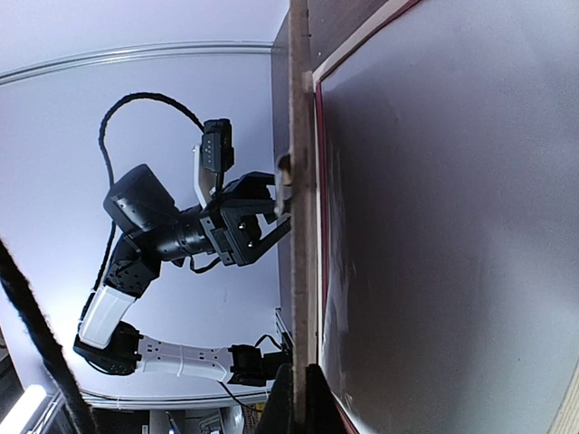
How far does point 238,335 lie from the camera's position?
0.813 meters

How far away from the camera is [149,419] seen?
80.5cm

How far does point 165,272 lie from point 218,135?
22.29 inches

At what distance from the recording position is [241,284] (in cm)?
80.1

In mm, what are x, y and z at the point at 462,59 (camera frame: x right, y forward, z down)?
(92, 135, -85)

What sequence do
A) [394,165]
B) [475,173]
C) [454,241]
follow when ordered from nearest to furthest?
[475,173] → [454,241] → [394,165]

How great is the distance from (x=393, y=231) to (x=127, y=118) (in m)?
0.736

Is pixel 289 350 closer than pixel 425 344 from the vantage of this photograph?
No

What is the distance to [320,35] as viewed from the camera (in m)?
0.367

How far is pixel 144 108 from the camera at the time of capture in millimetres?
702

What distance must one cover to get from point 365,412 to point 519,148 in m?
0.308

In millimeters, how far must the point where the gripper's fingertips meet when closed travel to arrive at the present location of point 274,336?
804

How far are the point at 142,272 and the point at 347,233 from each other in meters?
0.253

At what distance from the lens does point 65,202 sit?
26.09 inches

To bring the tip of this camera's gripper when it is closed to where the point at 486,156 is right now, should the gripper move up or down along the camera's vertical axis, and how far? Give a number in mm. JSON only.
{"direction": "up", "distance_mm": 85}

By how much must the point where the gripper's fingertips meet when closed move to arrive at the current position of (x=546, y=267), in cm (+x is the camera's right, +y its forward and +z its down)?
(11.2, 1.2, -3.1)

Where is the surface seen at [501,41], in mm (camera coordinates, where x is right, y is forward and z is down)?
(98, 106, -82)

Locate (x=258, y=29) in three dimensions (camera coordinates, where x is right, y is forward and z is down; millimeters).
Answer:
(-88, 659, -458)

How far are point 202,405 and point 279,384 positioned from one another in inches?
37.14

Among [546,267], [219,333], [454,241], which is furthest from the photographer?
[219,333]

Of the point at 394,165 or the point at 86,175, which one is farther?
the point at 86,175

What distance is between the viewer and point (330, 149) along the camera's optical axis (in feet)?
1.189

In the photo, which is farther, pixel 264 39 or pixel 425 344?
pixel 264 39

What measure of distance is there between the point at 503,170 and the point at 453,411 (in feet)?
0.513

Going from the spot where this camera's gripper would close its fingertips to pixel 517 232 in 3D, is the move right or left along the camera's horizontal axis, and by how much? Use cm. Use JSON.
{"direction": "right", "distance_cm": 10.7}

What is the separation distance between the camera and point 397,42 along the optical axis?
0.648 ft

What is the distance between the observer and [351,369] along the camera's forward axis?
0.333 meters
